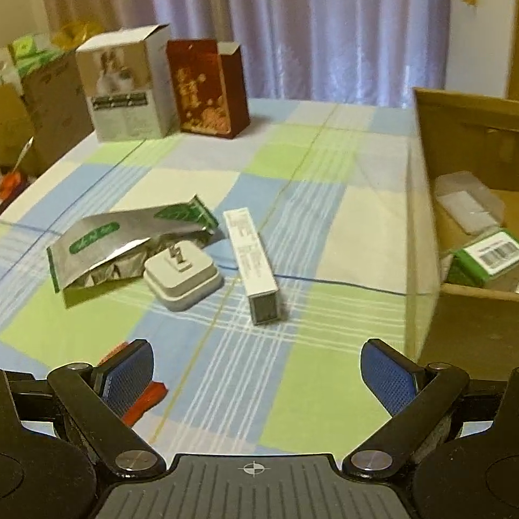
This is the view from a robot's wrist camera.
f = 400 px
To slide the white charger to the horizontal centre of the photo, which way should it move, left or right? right
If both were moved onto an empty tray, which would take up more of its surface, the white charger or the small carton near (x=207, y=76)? the small carton
